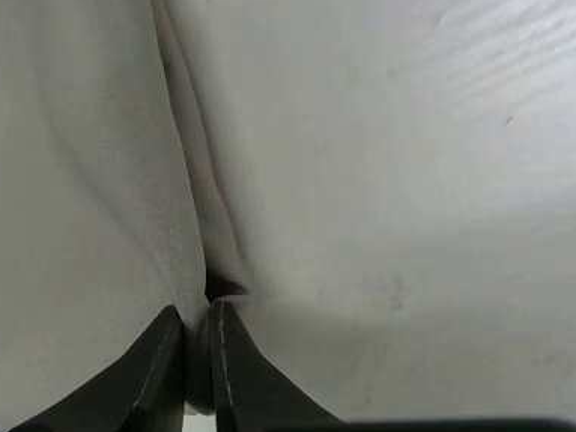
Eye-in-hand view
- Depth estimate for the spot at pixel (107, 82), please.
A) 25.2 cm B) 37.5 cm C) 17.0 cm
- C)
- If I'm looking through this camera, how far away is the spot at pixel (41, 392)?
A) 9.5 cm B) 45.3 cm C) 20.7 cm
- C)
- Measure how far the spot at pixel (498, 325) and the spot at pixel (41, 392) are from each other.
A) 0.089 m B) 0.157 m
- B)
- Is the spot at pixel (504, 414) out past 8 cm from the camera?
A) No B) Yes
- B)
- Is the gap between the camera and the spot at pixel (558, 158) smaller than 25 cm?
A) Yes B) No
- A)
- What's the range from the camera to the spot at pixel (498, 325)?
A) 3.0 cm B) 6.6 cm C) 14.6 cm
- C)
